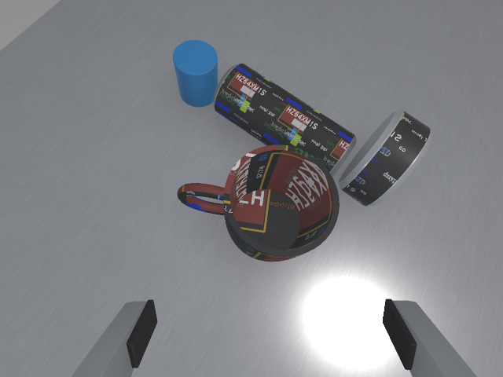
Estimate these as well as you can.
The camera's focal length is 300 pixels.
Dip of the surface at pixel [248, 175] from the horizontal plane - 87 degrees
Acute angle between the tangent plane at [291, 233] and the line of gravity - 90 degrees
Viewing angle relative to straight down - 20 degrees
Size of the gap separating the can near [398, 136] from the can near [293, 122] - 0.8 centimeters
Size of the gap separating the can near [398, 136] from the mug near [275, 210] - 2.7 centimeters
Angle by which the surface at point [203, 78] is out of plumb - 0 degrees
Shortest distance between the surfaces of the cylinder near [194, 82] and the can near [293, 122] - 1.1 centimeters
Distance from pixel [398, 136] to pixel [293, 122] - 8.4 centimeters
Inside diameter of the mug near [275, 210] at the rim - 7.4 centimeters
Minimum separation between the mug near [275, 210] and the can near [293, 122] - 1.7 centimeters
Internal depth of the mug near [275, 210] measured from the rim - 7.4 centimeters
